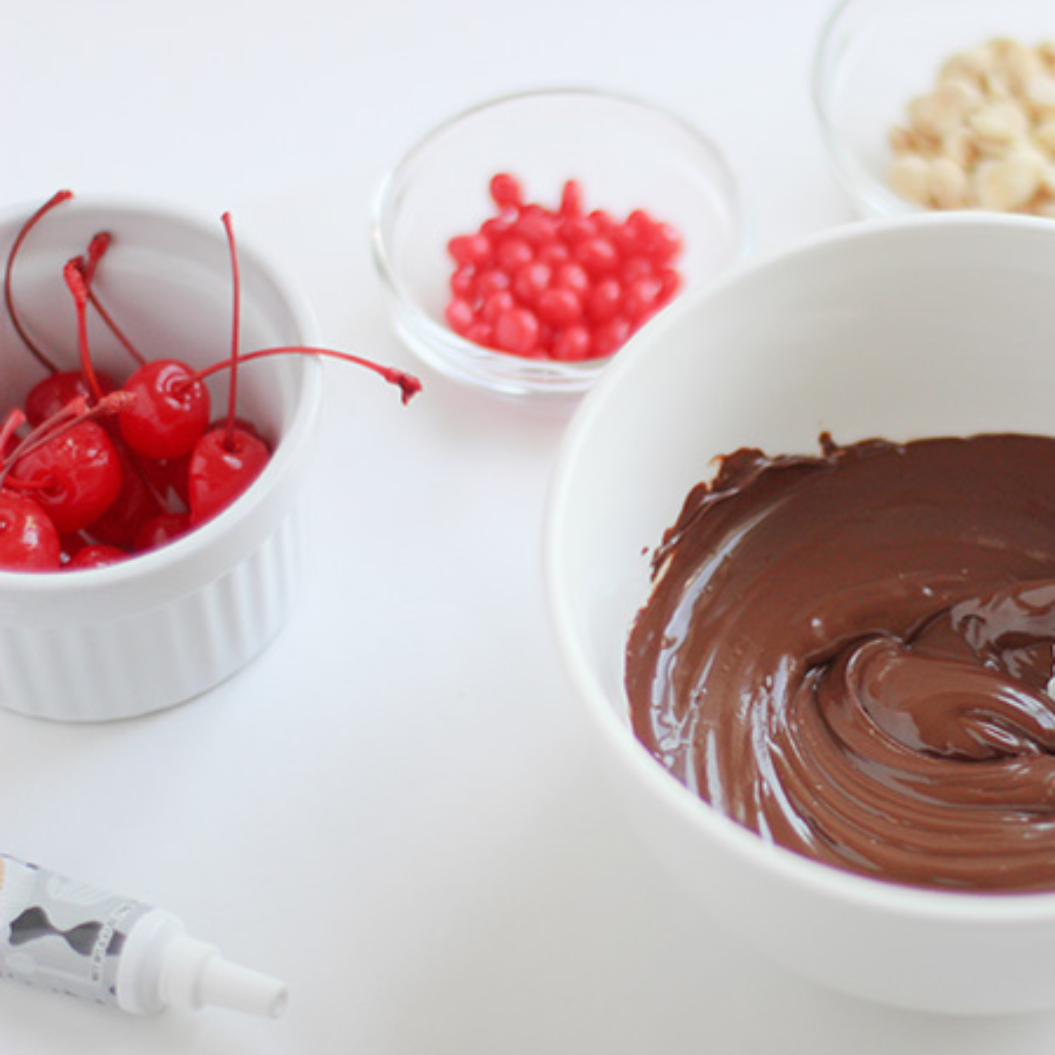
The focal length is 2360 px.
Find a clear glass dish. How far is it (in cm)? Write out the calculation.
Position in the image: (542, 160)
Edge pixels: (383, 273), (711, 146)
Size in the image = sqrt((711 - 383)**2 + (273 - 146)**2) = 352 px
Actual size ~ 8.2 cm
Distance from the camera = focal length * actual size / size in the image = 2360 * 8.2 / 352 = 55.0 cm
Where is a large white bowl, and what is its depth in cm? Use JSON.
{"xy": [969, 378], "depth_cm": 46.7}
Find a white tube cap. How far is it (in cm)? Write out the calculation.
Position in the image: (216, 981)
Edge pixels: (165, 964), (284, 1002)
Size in the image = sqrt((284 - 165)**2 + (1002 - 964)**2) = 125 px
Actual size ~ 2.3 cm
Distance from the camera = focal length * actual size / size in the image = 2360 * 2.3 / 125 = 43.4 cm
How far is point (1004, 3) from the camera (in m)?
0.583
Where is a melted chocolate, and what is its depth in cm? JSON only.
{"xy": [945, 662], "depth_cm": 44.3}
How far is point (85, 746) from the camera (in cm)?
46.5
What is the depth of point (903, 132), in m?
0.561
